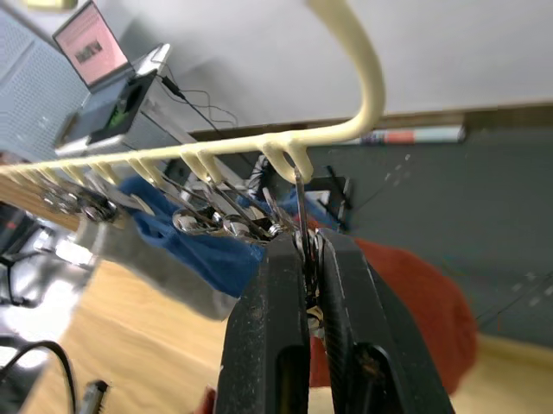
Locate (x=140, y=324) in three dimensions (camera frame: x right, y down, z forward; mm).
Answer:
(-193, 170, 473)

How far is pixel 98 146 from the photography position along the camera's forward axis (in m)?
1.015

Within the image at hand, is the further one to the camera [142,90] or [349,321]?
[142,90]

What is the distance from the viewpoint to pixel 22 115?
4.404 feet

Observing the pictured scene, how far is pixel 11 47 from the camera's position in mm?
1297

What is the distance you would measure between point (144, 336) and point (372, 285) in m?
0.462

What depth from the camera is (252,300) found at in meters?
0.070

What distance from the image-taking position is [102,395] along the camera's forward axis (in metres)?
0.237

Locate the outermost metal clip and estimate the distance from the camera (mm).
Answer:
[300, 211], 102 mm

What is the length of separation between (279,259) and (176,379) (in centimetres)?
38.1

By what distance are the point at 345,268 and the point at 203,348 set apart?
36.3cm

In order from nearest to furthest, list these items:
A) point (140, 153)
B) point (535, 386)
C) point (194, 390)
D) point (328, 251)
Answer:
point (328, 251), point (140, 153), point (535, 386), point (194, 390)

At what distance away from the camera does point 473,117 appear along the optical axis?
0.993m

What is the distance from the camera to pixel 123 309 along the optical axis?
0.511m

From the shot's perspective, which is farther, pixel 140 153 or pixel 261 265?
pixel 140 153

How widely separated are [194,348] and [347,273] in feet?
1.232

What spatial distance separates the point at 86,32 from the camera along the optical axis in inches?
43.45

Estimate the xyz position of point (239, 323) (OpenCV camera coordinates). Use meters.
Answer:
(-0.008, 0.024, 0.067)
